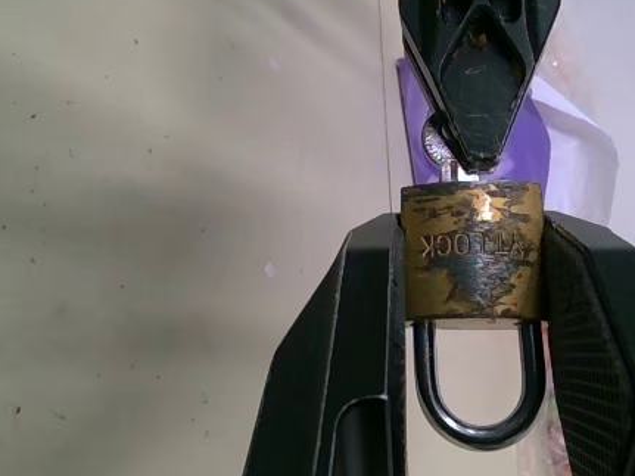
How far is it from the point at 8,378 over to the point at 12,230? I need it in centimeters.
3.4

How far is it from the point at 516,273 over to the point at 435,78? I need it in centimeters.
3.5

How far is it from the point at 227,187 over to the point at 419,220? I need it in centimeters.
13.0

